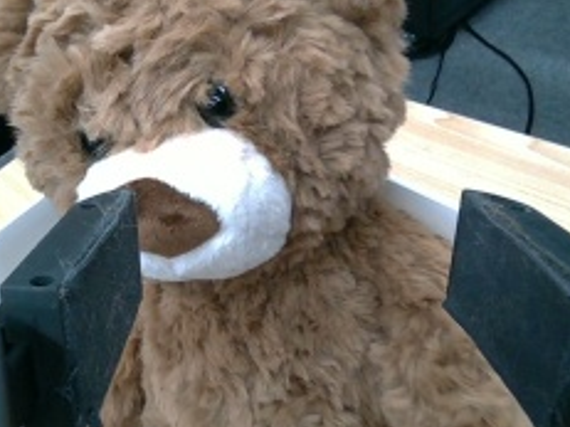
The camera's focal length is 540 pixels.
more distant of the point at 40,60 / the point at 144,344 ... The point at 144,344.
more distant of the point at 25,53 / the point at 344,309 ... The point at 344,309.
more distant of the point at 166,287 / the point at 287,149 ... The point at 166,287.
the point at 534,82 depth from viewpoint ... 144 centimetres.
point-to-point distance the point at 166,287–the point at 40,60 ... 9 centimetres.
